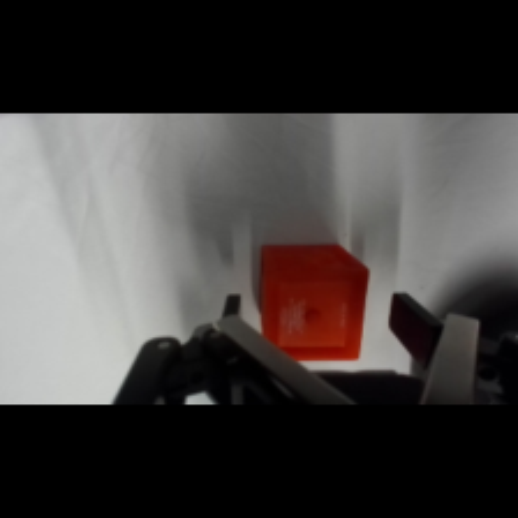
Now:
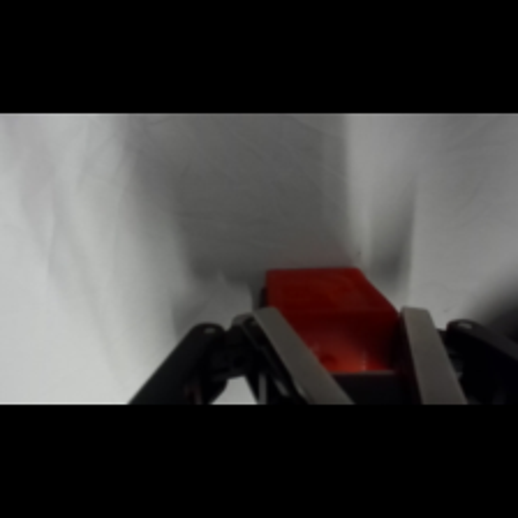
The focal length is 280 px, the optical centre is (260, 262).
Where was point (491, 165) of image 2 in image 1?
[460, 158]
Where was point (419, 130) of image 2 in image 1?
[398, 128]
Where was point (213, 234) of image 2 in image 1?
[222, 216]
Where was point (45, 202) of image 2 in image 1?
[79, 187]
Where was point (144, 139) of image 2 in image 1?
[165, 134]
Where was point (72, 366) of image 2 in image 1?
[97, 332]
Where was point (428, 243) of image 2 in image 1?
[407, 226]
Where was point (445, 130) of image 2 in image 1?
[420, 128]
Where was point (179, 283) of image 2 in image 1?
[191, 259]
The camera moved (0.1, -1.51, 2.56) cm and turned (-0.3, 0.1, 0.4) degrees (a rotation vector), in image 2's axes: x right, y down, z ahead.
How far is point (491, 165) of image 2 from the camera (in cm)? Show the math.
In image 1: (460, 158)
Lens distortion: small
With the camera's turn undone = (460, 158) rotated by (0.3, -0.1, -0.4) degrees = (459, 155)
Parallax in x = 459 - 491 = -32 px
Pixels from centre = 459 - 260 = 199 px
Depth = (focal length * move right - pixels from centre * move ahead) / parallax = (280 * 0.1 - 199 * 2.56) / (-32) = (28 - 509.44) / (-32) = -481.44 / (-32) = 15.0 cm
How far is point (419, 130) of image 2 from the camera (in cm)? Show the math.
In image 1: (398, 128)
Lens distortion: small
With the camera's turn undone = (398, 128) rotated by (0.3, -0.1, -0.4) degrees = (397, 125)
Parallax in x = 397 - 419 = -22 px
Pixels from centre = 397 - 260 = 137 px
Depth = (focal length * move right - pixels from centre * move ahead) / parallax = (280 * 0.1 - 137 * 2.56) / (-22) = (28 - 350.72) / (-22) = -322.72 / (-22) = 14.7 cm
